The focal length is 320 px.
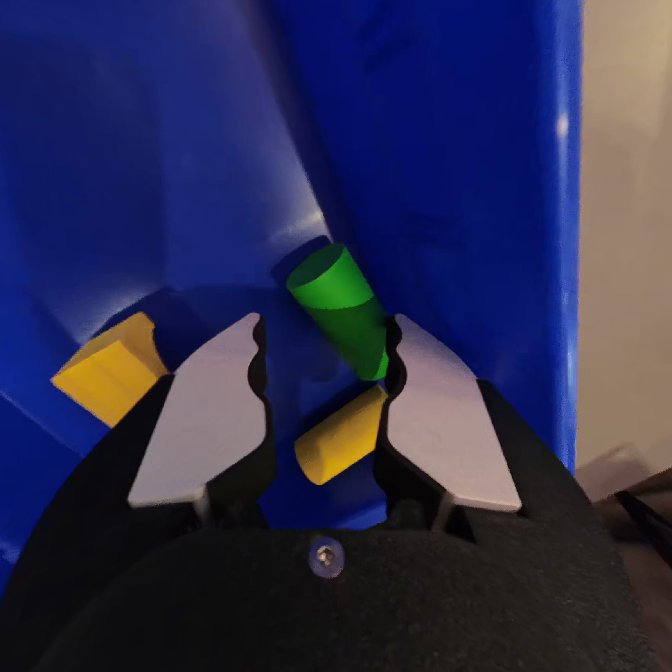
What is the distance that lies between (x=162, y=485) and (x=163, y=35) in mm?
140

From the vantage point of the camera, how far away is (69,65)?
0.103 m

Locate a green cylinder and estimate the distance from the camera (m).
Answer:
[332,285], 0.117 m

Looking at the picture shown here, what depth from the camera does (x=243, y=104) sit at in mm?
119

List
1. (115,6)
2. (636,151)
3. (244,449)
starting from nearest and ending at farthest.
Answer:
1. (244,449)
2. (115,6)
3. (636,151)

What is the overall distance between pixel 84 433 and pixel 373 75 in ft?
0.665

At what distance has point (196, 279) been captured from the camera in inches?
5.61

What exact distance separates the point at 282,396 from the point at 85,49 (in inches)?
6.35

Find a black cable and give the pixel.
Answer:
(660, 540)

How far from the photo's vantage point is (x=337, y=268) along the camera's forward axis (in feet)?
0.380

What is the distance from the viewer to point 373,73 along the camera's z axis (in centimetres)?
8.0

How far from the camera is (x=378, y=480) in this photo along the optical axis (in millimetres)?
78

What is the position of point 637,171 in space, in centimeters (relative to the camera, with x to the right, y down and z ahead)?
(16.0, -8.7, 17.1)

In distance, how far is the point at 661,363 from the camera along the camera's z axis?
251mm

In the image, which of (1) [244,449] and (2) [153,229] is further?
(2) [153,229]

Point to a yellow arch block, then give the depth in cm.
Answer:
(111,367), 11.9 cm

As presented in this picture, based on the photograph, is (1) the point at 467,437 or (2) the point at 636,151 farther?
(2) the point at 636,151

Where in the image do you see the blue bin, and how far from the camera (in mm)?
(158, 164), 121 mm

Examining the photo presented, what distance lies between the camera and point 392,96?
0.257 ft

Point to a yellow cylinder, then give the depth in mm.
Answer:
(338, 436), 173 mm

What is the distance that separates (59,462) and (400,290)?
189 mm

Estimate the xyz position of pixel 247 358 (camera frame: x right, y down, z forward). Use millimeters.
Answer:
(-28, 7, 98)
